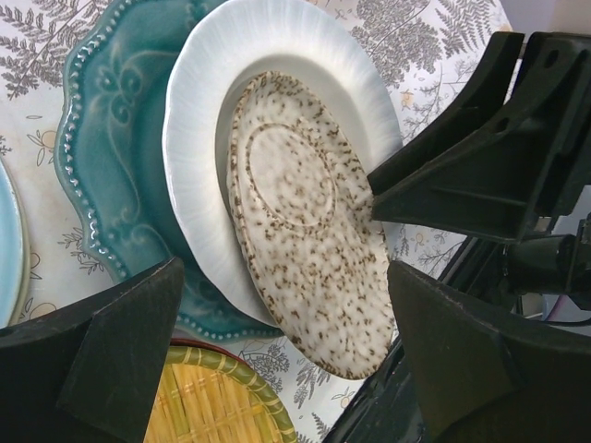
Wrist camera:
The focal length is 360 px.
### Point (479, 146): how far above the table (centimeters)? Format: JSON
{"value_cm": 12.9}

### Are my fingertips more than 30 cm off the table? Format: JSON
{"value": false}

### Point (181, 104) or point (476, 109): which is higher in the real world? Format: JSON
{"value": "point (476, 109)"}

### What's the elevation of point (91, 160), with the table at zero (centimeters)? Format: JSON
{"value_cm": 5.6}

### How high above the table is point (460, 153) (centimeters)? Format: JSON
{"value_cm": 12.0}

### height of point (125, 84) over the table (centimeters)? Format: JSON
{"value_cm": 5.3}

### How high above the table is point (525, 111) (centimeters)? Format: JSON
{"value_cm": 15.0}

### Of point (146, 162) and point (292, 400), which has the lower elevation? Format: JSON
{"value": "point (292, 400)"}

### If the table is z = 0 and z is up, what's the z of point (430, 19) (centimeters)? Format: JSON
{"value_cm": 0.0}

